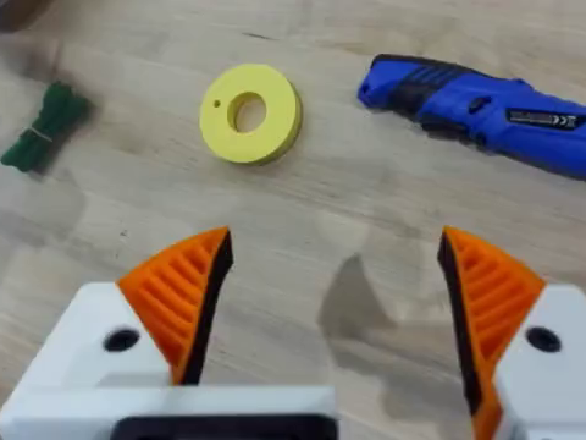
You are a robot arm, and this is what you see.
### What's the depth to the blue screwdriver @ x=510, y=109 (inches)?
The camera is 11.7 inches from the blue screwdriver @ x=510, y=109.

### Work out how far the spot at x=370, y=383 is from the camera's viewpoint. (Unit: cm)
Around 34.2 centimetres.

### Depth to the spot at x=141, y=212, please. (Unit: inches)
It's 16.6 inches away.

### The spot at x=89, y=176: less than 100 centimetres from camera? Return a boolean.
true

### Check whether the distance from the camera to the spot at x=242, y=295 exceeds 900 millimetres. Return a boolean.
false

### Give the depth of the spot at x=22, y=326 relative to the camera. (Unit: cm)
I'd say 44.6 centimetres.

